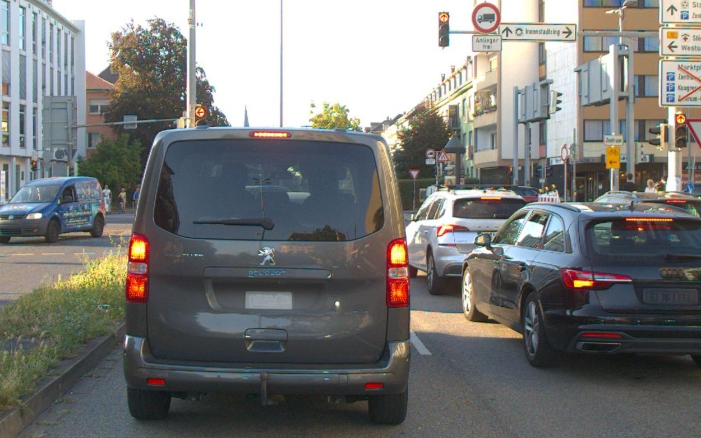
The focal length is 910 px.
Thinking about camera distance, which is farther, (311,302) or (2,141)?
(2,141)

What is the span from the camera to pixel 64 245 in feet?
80.6

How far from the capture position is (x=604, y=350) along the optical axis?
7.45 m

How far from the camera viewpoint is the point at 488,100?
74059mm

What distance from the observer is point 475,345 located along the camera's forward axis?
9251 millimetres

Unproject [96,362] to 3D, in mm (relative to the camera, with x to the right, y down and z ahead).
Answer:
(-2208, 1189, 7811)

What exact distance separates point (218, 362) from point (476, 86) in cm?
6909

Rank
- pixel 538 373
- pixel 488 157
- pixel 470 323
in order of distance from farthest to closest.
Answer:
pixel 488 157
pixel 470 323
pixel 538 373

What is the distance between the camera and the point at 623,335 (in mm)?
7153

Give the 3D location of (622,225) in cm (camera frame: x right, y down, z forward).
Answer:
(228, 5, 774)

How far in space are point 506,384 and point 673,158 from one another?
189 feet

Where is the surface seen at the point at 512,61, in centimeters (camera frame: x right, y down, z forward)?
(1196, -1115, 6743)

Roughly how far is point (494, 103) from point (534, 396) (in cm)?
6250

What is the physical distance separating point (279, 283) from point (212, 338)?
0.52 m

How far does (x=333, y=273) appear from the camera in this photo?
549 cm

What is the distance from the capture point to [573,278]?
297 inches

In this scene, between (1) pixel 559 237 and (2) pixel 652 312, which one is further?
(1) pixel 559 237

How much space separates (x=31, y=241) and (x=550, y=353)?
21.2 metres

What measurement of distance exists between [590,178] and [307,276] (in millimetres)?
60119

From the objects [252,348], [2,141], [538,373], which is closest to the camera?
[252,348]

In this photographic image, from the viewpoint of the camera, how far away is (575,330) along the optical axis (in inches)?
297

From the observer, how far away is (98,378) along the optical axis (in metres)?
7.32

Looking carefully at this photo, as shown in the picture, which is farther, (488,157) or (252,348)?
(488,157)
